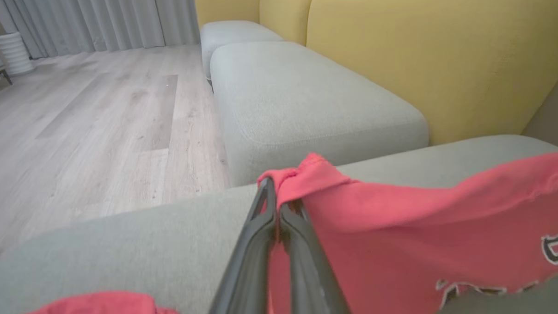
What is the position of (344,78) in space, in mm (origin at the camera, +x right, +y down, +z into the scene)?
(232, -280, 816)

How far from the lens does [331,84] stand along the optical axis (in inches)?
29.59

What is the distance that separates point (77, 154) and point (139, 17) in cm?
268.3

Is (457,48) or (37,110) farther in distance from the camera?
(37,110)

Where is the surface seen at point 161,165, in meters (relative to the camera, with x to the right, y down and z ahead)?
(-0.529, 0.037, 0.996)

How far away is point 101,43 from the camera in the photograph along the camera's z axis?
9.400 ft

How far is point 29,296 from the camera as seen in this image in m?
0.217

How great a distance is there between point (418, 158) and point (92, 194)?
1084 mm

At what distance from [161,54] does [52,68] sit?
112.9 cm

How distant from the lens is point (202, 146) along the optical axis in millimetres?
1120

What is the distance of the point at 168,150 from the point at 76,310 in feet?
3.280

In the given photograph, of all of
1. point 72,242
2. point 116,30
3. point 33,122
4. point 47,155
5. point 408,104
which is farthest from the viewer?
point 116,30

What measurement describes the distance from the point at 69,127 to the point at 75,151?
1.060 ft

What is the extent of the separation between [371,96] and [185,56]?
2.568 meters

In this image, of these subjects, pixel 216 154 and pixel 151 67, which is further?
pixel 151 67

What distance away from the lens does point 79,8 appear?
8.544ft

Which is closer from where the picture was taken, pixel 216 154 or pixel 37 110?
pixel 216 154

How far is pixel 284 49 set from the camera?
1206 mm

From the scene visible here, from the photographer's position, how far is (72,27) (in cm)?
266.6

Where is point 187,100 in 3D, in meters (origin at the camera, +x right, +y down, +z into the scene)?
(-0.644, -0.400, 1.582)

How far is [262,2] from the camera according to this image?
2.219 metres

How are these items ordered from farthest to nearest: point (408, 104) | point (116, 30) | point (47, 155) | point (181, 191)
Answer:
point (116, 30) → point (47, 155) → point (181, 191) → point (408, 104)

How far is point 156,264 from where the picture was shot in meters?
0.245
